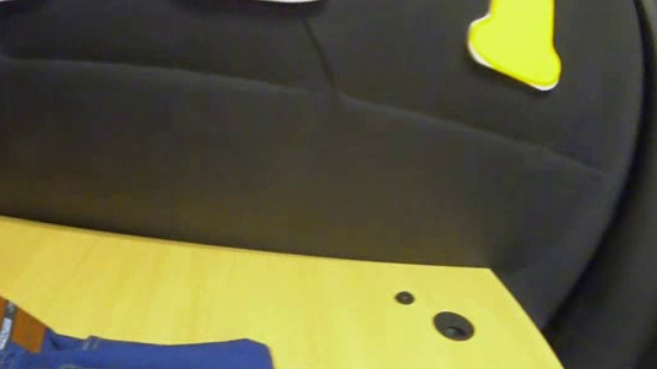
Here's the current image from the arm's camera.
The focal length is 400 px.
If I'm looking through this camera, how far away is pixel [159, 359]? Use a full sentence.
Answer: The distance from the camera to pixel [159, 359] is 23.7 cm.
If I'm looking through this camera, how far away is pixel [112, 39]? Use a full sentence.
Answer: The distance from the camera to pixel [112, 39] is 29.3 cm.
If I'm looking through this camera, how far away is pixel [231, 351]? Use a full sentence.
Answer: The distance from the camera to pixel [231, 351] is 27.3 cm.
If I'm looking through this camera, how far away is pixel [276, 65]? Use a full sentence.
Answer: The distance from the camera to pixel [276, 65] is 34.7 cm.
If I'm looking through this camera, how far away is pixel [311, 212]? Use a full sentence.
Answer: The distance from the camera to pixel [311, 212] is 46.1 cm.
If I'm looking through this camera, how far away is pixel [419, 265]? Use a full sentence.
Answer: The distance from the camera to pixel [419, 265] is 54.0 cm.
